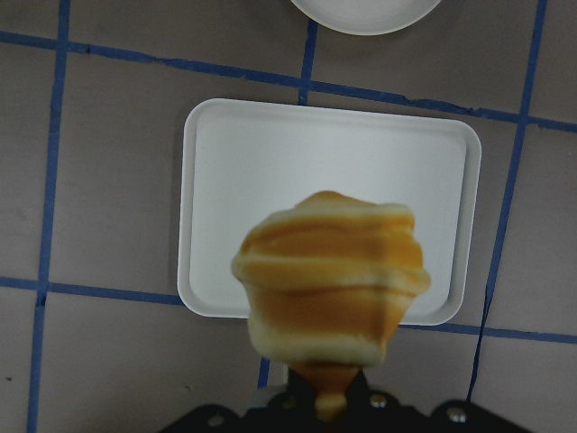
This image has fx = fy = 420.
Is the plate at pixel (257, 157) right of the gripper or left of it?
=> Left.
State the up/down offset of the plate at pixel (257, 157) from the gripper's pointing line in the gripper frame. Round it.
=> 9 cm up.
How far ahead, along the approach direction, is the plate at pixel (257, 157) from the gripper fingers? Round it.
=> 27 cm.
